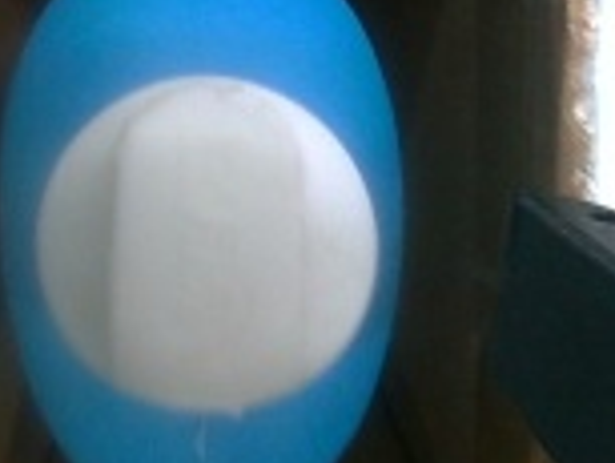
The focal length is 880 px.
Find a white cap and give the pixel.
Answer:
(202, 243)

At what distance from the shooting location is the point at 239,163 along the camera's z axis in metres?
0.10

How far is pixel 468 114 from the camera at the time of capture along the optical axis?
0.475 ft

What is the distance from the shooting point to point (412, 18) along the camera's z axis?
17.1 centimetres

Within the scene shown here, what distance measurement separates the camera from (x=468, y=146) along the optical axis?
0.14 metres

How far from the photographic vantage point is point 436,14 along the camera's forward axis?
0.16 metres

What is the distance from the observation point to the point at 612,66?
29.6cm

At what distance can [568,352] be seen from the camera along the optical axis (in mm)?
89
